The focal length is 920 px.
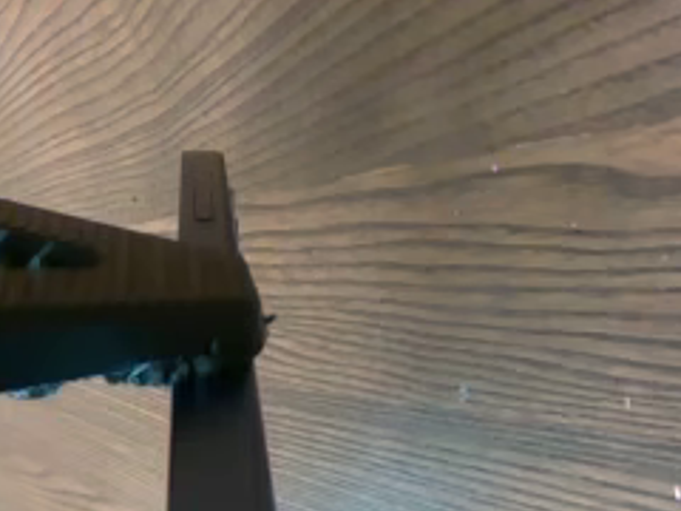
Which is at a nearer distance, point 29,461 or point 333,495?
point 333,495

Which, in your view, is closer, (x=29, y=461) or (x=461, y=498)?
(x=461, y=498)

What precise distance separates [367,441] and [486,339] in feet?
0.249

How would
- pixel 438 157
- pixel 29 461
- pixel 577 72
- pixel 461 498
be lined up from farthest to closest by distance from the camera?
pixel 29 461, pixel 461 498, pixel 438 157, pixel 577 72

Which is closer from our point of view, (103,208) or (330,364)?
(330,364)

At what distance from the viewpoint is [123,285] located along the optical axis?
0.078m

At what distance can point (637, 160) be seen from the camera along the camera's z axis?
8.20 inches

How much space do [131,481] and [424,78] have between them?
336 millimetres

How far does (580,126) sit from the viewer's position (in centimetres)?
21.8

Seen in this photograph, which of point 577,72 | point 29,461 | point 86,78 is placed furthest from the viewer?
point 29,461

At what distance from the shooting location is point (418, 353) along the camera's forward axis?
0.281 metres

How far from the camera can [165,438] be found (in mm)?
450

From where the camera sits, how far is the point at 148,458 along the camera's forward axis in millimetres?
475

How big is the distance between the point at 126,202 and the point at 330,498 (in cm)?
16.7

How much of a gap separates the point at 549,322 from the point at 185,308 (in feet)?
0.562

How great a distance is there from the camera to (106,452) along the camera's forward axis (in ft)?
1.734

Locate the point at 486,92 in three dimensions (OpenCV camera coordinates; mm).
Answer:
(35, -40, 236)

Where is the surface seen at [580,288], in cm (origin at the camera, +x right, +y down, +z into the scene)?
(5.7, 0.8, 22.9)

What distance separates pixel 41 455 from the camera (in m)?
0.643

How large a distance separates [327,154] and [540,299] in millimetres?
87

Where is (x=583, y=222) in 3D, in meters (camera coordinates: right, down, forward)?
(0.056, -0.007, 0.223)

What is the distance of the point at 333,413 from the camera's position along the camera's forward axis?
1.067 ft

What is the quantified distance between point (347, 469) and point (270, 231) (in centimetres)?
8.9
